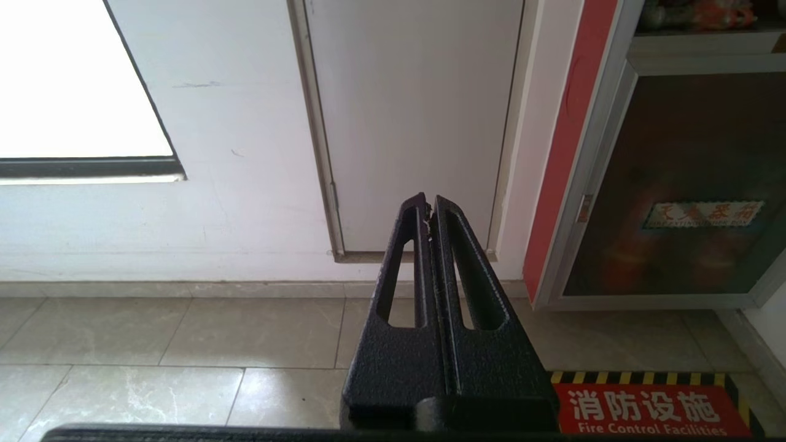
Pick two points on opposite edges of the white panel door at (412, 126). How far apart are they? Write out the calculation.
Real size ~ 49.8 cm
Edge pixels: (324, 126), (504, 126)
Size in pixels = 504 - 324 = 180 px
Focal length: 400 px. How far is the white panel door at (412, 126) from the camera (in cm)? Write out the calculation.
Depth = focal length * real size / size in pixels = 400 * 49.8 / 180 = 110.7 cm
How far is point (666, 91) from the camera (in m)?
0.813
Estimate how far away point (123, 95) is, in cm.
112.0
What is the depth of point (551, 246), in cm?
110.0
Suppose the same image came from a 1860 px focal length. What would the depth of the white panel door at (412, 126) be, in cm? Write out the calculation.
Depth = focal length * real size / size in pixels = 1860 * 49.8 / 180 = 514.6 cm
